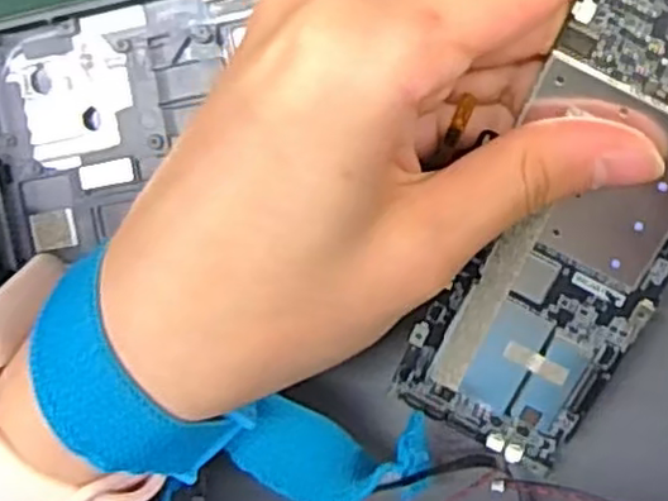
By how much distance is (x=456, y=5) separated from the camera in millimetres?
138

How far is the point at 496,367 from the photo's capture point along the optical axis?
0.197m

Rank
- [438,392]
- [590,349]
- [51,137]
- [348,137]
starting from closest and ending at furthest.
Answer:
[348,137] < [590,349] < [438,392] < [51,137]

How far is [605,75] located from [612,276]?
44 mm

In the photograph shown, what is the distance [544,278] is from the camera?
0.183 meters

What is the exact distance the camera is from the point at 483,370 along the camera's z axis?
19.8 centimetres

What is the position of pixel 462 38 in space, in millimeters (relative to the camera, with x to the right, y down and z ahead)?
(22, -36, 139)

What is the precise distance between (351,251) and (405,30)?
3.8 cm

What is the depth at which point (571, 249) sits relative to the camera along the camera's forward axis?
0.178m

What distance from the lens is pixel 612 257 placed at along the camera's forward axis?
0.572ft

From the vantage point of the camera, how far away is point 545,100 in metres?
0.167

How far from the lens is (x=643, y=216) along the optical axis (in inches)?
6.65

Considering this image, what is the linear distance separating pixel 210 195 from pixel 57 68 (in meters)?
0.112

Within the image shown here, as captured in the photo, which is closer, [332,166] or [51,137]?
[332,166]

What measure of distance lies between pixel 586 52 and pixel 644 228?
1.53 inches

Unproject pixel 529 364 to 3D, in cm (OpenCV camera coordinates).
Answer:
(4.5, 2.6, 19.2)

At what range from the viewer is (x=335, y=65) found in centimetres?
13.4

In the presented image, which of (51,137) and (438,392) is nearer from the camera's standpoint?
(438,392)

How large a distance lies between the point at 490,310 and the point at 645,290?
0.035 meters

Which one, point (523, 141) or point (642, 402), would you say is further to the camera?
point (642, 402)

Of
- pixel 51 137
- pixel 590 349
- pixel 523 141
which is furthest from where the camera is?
pixel 51 137

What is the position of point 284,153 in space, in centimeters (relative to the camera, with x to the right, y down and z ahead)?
(-0.8, -1.6, 14.0)

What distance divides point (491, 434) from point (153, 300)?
3.69 inches
